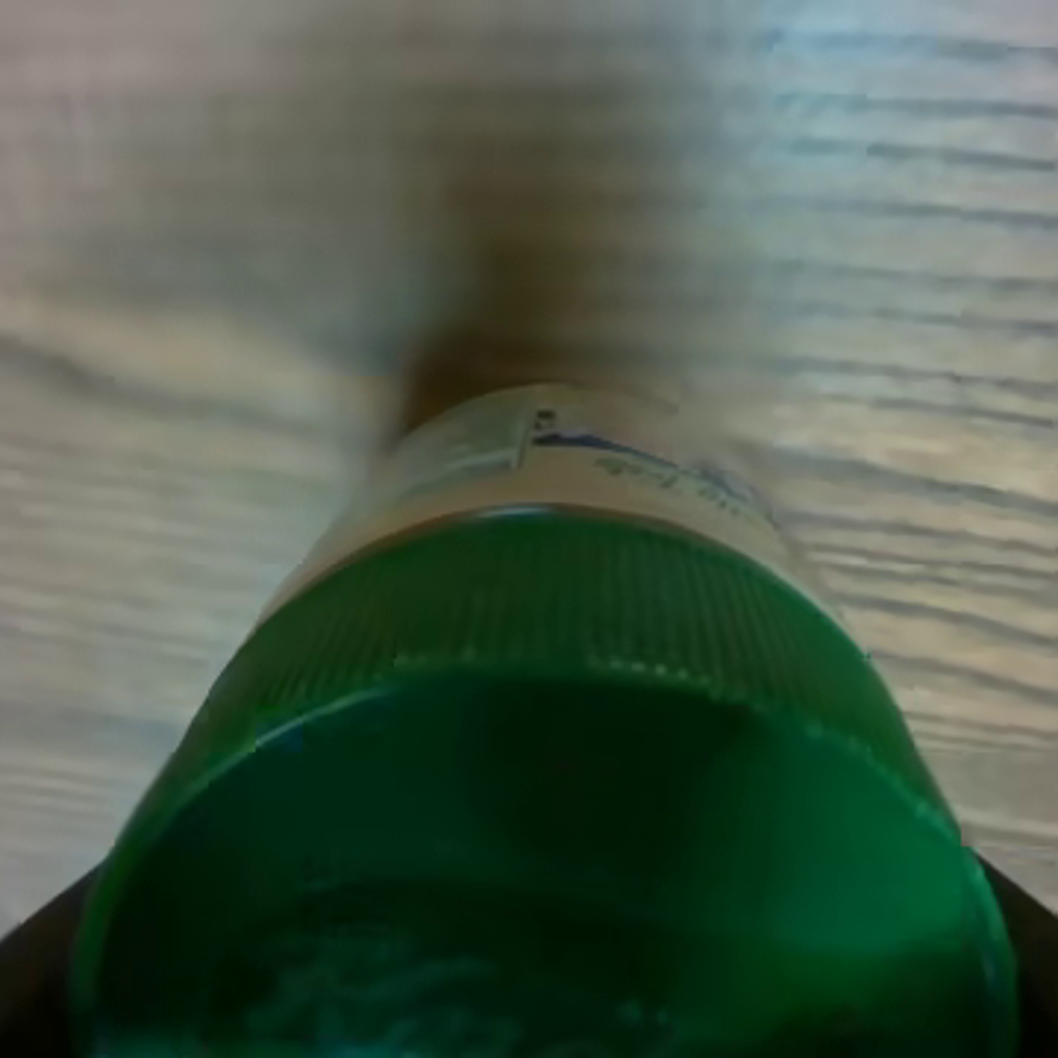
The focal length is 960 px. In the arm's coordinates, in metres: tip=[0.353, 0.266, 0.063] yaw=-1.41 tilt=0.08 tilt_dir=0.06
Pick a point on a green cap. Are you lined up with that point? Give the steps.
Green cap: at (539, 794)
Spot straight below the gripper: (574, 592)
Error right in the picture ≈ -0.002 m
Error up in the picture ≈ 0.031 m (measured in the arm's xy plane; from this camera angle, the point appears below the landing spot)
Picture right, in the arm's axes = (cos(yaw), sin(yaw)) = (cos(-1.41), sin(-1.41)) = (0.160, -0.987)
Picture up, in the arm's axes = (-sin(yaw), cos(yaw)) = (0.987, 0.160)
Move = error right × picture right + error up × picture up = -0.002 × (0.160, -0.987) + 0.031 × (0.987, 0.160) = (0.030, 0.007) m
New position = tip + move = (0.353, 0.266) + (0.030, 0.007) = (0.383, 0.273) m
Length of the move = √(0.030² + 0.007²) = 0.031 m
Lined up (within 0.02 m)? 0.031 ≥ 0.02, so no
